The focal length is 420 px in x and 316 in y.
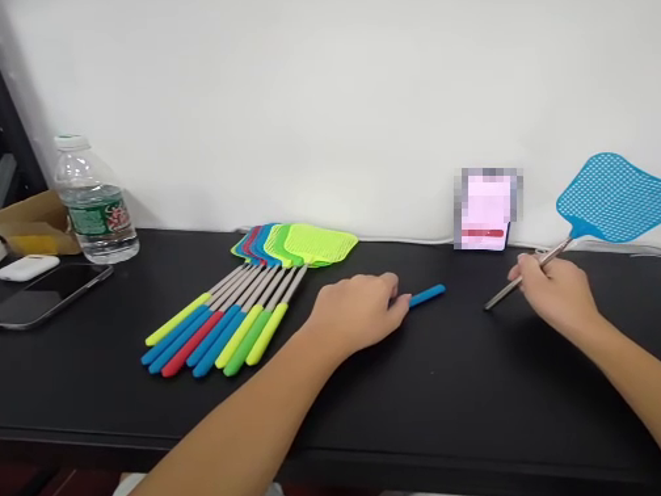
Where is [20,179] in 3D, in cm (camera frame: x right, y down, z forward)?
(-44.1, -13.9, 67.4)

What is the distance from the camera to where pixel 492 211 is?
57.1 centimetres

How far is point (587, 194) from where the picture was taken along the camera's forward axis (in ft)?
1.191

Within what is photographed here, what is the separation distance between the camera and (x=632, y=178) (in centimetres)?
33.8

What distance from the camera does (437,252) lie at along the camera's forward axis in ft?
2.098

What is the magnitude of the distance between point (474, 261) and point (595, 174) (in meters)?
0.279

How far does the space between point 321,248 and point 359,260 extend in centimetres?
5.9

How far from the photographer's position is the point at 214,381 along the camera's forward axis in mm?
426

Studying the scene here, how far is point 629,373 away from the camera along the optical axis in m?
0.322

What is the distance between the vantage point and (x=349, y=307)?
0.414 meters

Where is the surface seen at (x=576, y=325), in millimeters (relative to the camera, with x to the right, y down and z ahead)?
(219, 91, 360)

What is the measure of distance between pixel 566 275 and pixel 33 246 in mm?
665

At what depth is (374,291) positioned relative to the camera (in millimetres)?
427

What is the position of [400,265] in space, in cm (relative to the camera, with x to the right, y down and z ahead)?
(10.1, 3.1, 58.8)

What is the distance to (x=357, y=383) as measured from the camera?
0.417 m

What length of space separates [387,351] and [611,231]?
0.269 m
